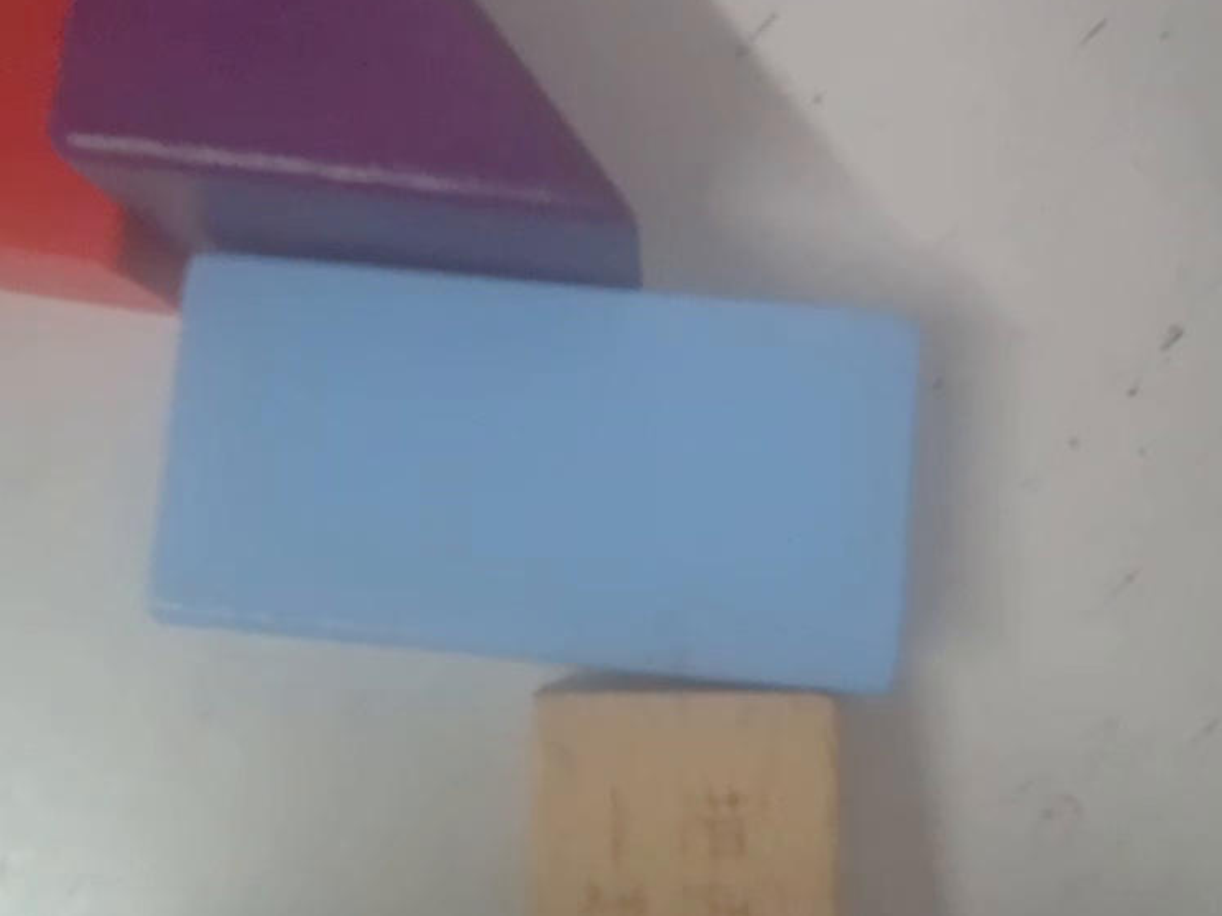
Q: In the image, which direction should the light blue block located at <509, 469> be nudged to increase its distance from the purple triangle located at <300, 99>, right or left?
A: right
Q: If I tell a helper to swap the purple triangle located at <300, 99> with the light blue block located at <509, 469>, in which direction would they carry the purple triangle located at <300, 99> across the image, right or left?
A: right
